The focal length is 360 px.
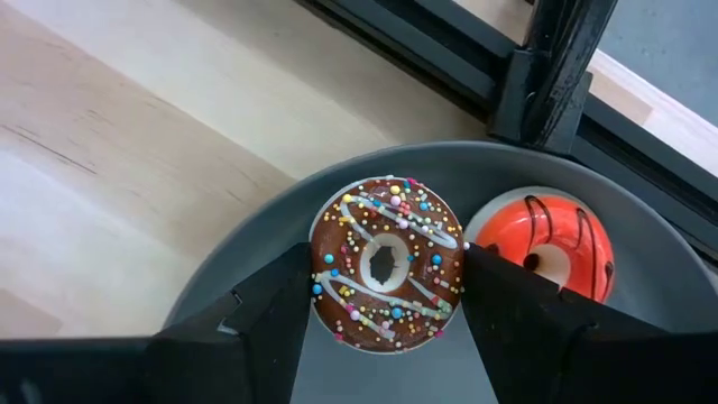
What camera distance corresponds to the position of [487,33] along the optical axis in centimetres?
10.9

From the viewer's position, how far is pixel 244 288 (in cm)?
7.4

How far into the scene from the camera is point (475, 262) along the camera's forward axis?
0.092m

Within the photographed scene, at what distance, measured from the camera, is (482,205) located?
0.124 metres

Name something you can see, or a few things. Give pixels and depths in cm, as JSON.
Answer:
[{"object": "brown sprinkled donut", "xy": [386, 264], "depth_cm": 10.2}, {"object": "black frame rail", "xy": [557, 67], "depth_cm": 10.0}, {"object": "orange-red donut", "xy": [542, 249], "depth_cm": 11.6}]

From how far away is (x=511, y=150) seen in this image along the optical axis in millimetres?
107

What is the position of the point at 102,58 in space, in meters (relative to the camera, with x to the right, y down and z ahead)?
(-0.088, -0.049, 0.125)

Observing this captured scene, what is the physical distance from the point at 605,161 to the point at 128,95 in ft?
0.524

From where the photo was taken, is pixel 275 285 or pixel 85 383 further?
pixel 275 285

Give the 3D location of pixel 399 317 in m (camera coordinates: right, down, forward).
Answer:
(0.011, 0.030, 0.095)

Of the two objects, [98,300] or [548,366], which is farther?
[98,300]

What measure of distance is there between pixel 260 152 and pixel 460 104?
7.2cm

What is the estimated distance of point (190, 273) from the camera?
0.131 meters

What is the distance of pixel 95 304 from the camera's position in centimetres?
13.0

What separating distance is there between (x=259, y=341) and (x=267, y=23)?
0.108 metres

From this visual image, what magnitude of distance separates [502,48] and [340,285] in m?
0.084

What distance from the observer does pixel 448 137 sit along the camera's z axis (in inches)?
5.14

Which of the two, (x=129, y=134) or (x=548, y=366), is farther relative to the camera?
(x=129, y=134)
